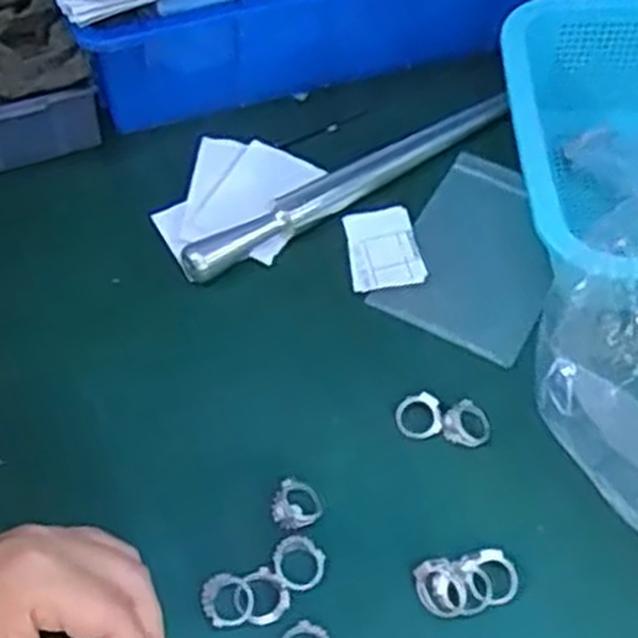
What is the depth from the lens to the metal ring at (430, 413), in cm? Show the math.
Edges: (394, 416), (442, 416)
Real size parallel to the image plane ~ 2.4 cm
Size in pixels = 442 - 394 = 48 px
Focal length ~ 920 px
Depth = focal length * real size / size in pixels = 920 * 2.4 / 48 = 46.0 cm
